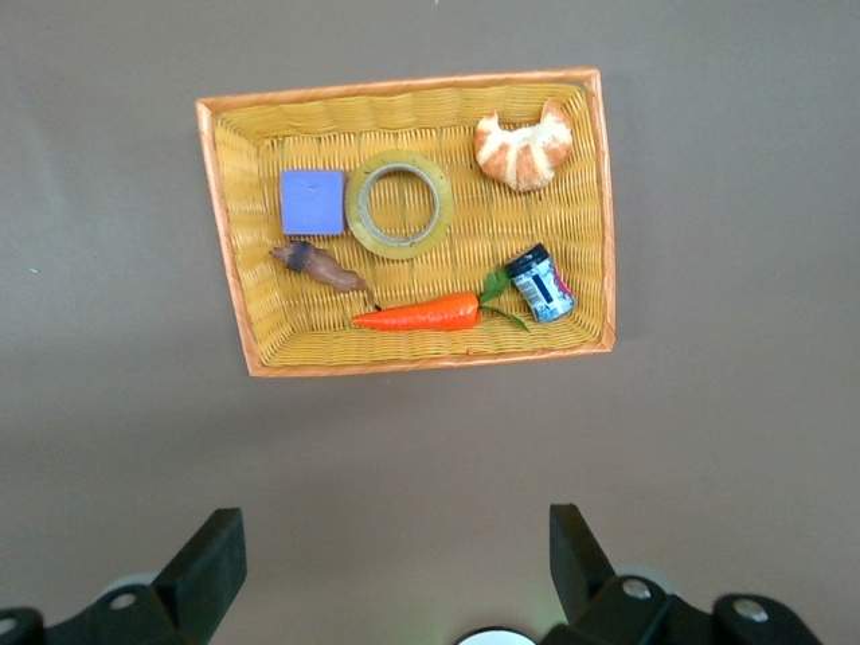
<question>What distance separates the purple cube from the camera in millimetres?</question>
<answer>about 515 millimeters</answer>
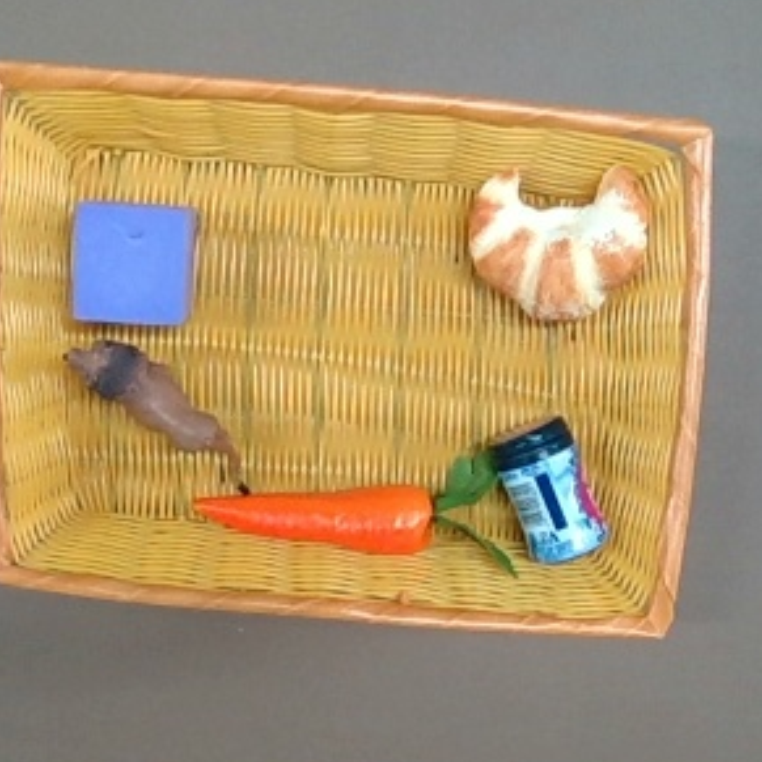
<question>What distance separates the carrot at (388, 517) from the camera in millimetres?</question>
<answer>about 595 millimeters</answer>
